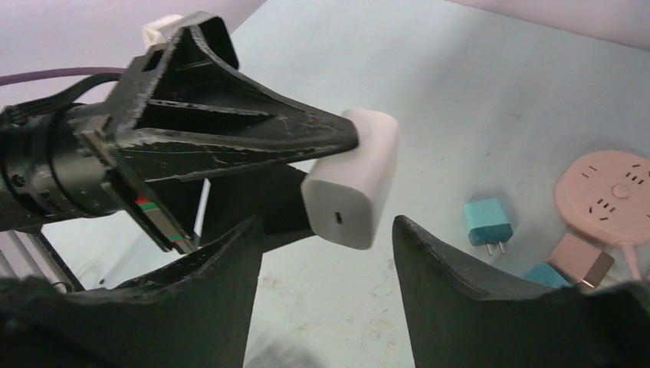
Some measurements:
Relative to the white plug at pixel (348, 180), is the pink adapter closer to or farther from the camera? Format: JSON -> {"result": "farther"}
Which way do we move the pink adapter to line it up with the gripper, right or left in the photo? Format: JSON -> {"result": "left"}
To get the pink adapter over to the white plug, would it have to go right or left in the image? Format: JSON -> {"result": "left"}
